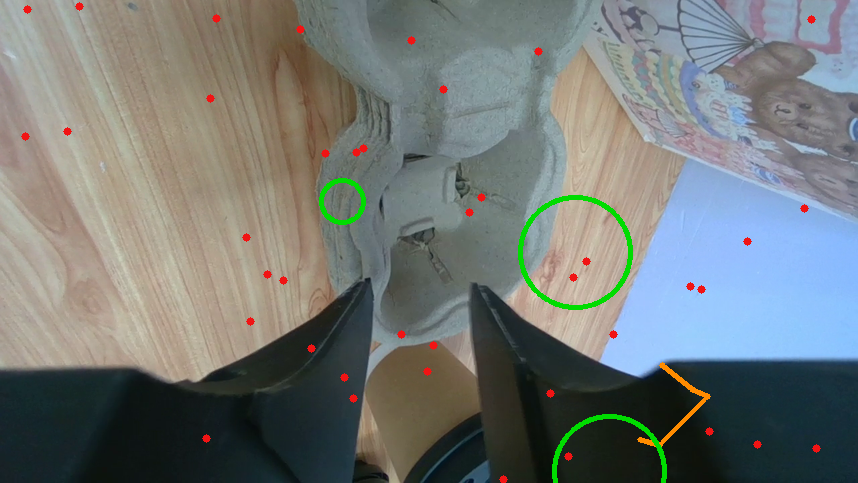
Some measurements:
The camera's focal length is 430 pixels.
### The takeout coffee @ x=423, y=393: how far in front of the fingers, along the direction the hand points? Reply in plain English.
Estimated 0.012 metres.

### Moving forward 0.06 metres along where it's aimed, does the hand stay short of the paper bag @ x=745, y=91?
Yep.

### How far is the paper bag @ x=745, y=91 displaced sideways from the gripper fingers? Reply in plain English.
0.129 metres to the right, approximately.

